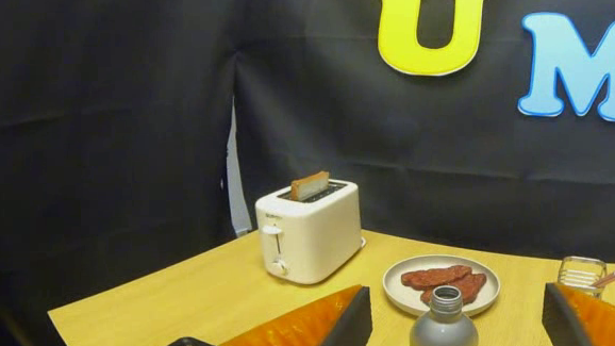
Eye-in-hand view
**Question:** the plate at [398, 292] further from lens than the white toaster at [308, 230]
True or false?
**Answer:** False.

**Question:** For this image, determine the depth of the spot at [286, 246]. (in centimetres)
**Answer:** 60.2

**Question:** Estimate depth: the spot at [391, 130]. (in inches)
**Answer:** 33.4

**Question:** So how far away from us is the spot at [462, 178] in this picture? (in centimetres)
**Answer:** 74.1

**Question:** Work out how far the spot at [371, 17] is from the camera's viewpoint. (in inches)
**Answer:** 33.8

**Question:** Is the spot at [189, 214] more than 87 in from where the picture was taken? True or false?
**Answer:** False.

